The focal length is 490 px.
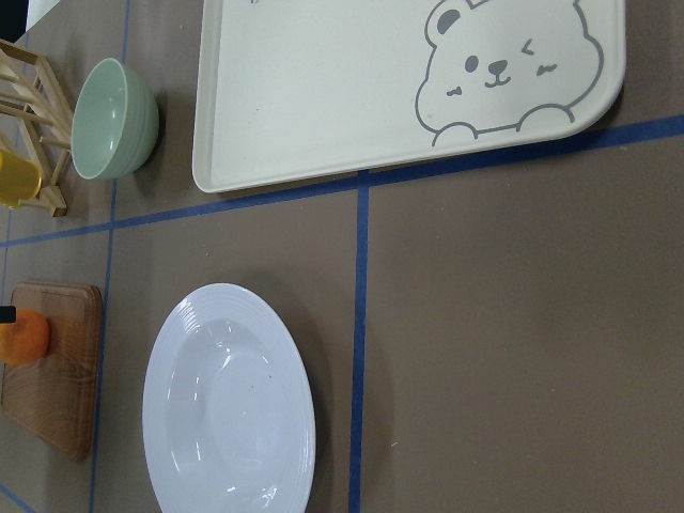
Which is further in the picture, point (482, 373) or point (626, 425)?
point (482, 373)

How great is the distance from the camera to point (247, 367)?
0.420 meters

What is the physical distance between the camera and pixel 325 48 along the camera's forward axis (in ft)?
1.310

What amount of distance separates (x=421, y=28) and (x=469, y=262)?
0.549ft

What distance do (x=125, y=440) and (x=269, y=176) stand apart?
1.159ft

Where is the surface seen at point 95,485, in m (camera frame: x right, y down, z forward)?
(-0.296, 0.277, 0.589)

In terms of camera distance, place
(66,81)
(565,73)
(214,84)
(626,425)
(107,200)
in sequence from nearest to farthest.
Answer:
(626,425) → (565,73) → (214,84) → (107,200) → (66,81)

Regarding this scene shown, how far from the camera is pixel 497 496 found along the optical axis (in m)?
0.281

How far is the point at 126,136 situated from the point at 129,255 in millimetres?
149

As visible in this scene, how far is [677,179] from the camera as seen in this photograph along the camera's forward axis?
0.238 metres

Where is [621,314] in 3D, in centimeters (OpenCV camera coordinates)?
(14.1, 3.0, 24.9)

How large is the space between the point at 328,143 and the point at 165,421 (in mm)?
291

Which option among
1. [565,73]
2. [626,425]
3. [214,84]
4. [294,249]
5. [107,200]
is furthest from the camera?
[107,200]

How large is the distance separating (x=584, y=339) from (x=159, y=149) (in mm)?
479

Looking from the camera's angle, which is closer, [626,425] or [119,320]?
[626,425]

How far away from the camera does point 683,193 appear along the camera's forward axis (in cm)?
23.6

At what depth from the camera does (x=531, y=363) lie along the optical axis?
0.275m

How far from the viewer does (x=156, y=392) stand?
1.505 ft

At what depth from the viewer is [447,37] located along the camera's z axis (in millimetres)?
327

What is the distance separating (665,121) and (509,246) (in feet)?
0.323

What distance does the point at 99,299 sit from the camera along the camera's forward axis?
2.031 feet

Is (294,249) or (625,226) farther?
(294,249)

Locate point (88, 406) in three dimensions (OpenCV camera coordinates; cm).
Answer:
(-31.1, 18.6, 60.3)
